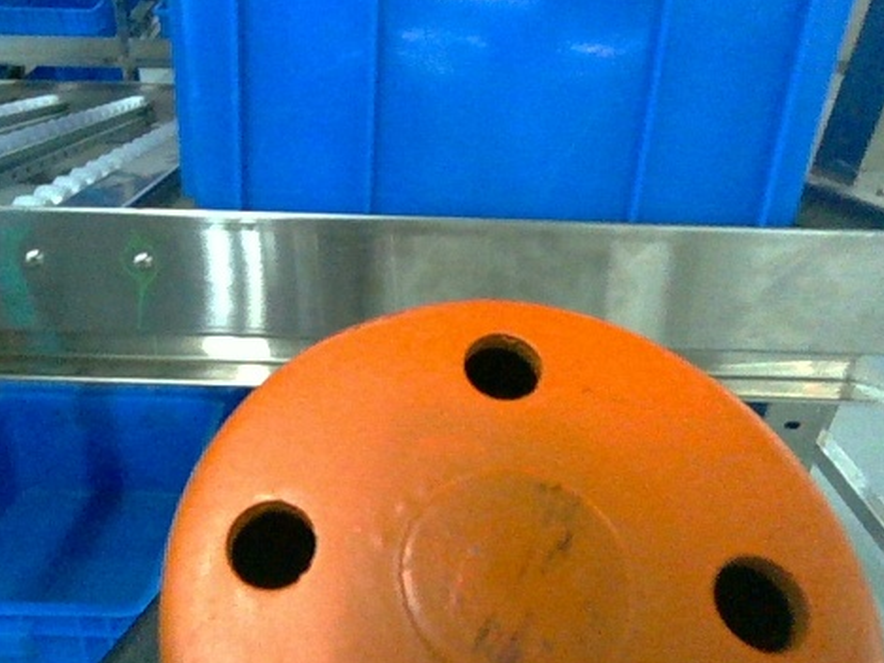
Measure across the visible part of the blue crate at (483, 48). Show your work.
Real size ≈ 31.3 cm
Endpoints: (174, 48), (837, 48)
Size in pixels = 837 - 174 = 663 px
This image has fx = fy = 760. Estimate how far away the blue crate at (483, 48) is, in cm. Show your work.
Distance = focal length · real size / size in pixels = 760 · 31.3 / 663 = 35.9 cm
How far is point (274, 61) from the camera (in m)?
0.359
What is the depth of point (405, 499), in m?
0.073
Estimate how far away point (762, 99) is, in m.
0.361
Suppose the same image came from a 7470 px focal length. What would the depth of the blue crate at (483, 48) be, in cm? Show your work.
Distance = focal length · real size / size in pixels = 7470 · 31.3 / 663 = 352.7 cm
